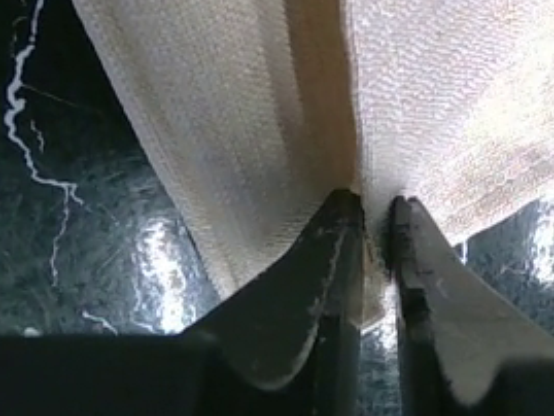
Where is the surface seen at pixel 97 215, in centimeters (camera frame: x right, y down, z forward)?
(-3.0, 0.1, 14.2)

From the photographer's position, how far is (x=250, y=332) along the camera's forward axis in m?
0.085

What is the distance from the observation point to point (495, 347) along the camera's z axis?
7.9 centimetres

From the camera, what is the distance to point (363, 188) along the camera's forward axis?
151 millimetres

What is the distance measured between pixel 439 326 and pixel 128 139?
7.0 centimetres

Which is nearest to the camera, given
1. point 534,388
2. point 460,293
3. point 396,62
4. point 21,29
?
point 534,388

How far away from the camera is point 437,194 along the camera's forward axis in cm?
16.4

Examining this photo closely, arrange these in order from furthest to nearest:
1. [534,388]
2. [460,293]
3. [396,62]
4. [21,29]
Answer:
[396,62] > [21,29] > [460,293] > [534,388]

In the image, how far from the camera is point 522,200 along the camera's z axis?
176 mm

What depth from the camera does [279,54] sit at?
5.30 inches

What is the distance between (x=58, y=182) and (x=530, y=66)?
0.305 feet

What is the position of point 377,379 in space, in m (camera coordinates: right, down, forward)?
(0.026, 0.043, 0.206)

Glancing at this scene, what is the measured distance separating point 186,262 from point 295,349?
78mm

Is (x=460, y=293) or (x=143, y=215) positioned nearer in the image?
(x=460, y=293)

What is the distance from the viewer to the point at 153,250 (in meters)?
0.151

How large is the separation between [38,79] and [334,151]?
0.179 ft

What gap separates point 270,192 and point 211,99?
24 millimetres

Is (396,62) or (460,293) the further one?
(396,62)

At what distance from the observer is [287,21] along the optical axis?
13.2 cm

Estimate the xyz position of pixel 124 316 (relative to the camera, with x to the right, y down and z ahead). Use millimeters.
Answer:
(-28, 20, 157)

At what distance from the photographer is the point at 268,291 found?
0.098m
